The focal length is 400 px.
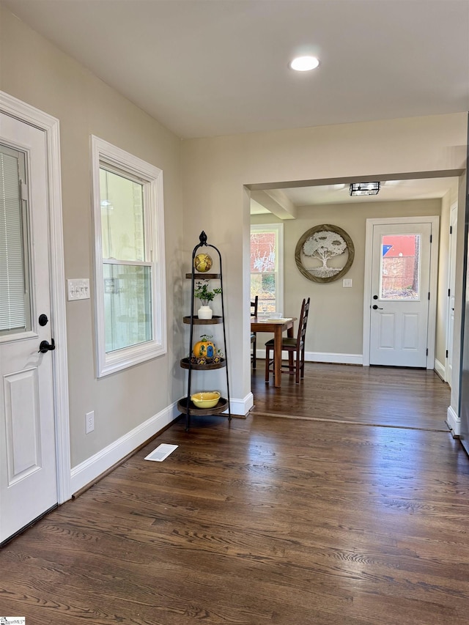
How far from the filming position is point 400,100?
2.81 metres

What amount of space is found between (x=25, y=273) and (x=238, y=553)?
5.54 feet

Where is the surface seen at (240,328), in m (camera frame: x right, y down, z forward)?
(0.06, 0.15, 3.64)

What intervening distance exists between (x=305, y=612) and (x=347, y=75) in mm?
2767

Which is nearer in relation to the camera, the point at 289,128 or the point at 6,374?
the point at 6,374

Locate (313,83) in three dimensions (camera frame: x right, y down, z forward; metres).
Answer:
(0.50, -1.45, 2.56)

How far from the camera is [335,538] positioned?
6.39ft

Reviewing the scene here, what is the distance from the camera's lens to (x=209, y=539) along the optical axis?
1.94 meters

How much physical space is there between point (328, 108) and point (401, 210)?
10.9 feet

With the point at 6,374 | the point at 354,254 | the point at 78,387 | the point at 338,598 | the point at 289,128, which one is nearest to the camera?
the point at 338,598

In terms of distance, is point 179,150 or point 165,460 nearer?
point 165,460

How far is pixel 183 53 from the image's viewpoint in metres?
2.21

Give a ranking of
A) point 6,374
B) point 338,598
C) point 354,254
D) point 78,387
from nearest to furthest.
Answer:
point 338,598 → point 6,374 → point 78,387 → point 354,254

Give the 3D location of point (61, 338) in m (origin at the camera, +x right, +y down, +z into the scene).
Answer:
(-0.95, 0.14, 2.20)

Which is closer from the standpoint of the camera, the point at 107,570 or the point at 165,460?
the point at 107,570

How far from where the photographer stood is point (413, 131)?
3104 mm

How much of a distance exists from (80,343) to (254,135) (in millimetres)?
2283

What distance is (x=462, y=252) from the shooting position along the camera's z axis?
10.5 feet

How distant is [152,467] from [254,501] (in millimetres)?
784

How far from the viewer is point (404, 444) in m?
3.07

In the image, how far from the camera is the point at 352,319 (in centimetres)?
609

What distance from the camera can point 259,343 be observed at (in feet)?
22.0

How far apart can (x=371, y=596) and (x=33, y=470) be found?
1672mm
